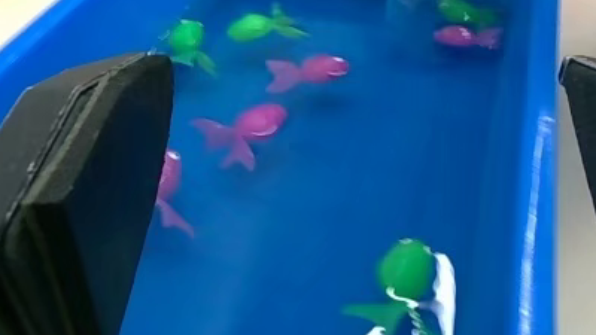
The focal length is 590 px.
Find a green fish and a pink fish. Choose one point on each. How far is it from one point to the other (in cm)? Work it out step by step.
Green fish: at (252, 26), depth: about 32.0 cm
Pink fish: at (255, 125), depth: about 26.6 cm
Gap across the image: about 5.3 cm
Depth gap = 32.0 - 26.6 = 5.4 cm
Distance = sqrt(gap across the image^2 + depth gap^2) = sqrt(5.3^2 + 5.4^2) = 7.6 cm
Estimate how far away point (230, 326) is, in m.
0.202
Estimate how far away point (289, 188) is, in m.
0.245
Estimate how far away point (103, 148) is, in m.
0.066
